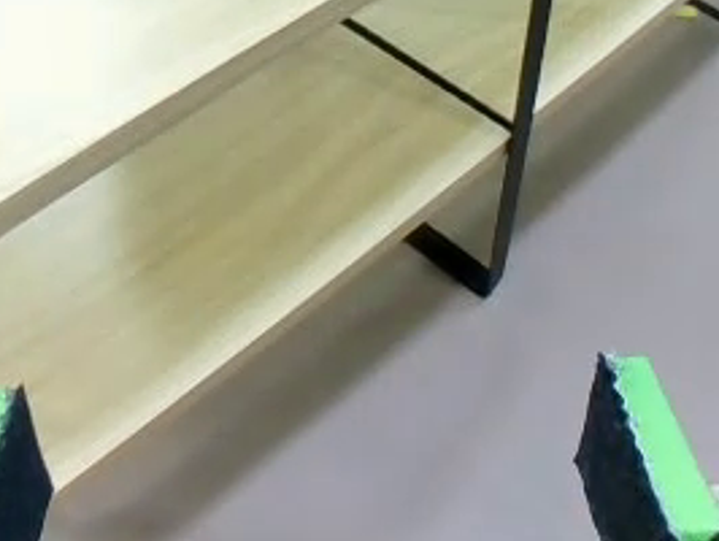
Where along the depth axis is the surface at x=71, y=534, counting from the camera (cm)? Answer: I'd say 58 cm.
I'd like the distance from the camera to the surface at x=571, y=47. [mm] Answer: It's about 618 mm away.
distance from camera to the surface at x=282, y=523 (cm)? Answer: Roughly 59 cm.
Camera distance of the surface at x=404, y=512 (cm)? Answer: The depth is 60 cm.
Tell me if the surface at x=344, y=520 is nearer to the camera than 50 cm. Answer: no
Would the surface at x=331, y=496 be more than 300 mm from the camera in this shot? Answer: yes
